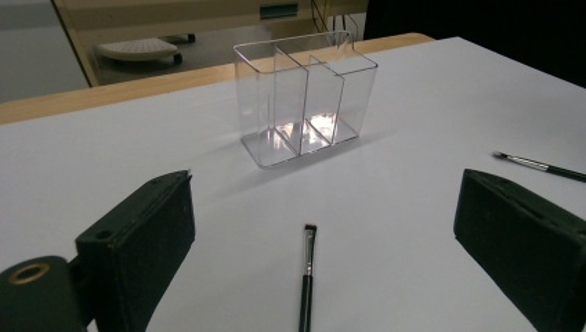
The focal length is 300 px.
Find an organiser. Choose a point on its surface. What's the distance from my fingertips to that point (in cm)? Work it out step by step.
Where the fingertips would meet: pixel (318, 186), depth ≈ 11.4 cm
Organiser: pixel (304, 75), depth ≈ 25.0 cm
Ahead = object depth - fingertip depth = 25.0 - 11.4 = 13.6 cm
Right of the fingertips ≈ 0.0 cm
Down from the fingertips ≈ -8.3 cm
Total distance = √(ahead² + right² + down²) = √(13.6² + 0.0² + (-8.3)²) = 15.9 cm
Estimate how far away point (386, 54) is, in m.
0.540
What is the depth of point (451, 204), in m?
0.278
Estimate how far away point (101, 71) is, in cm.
170.2
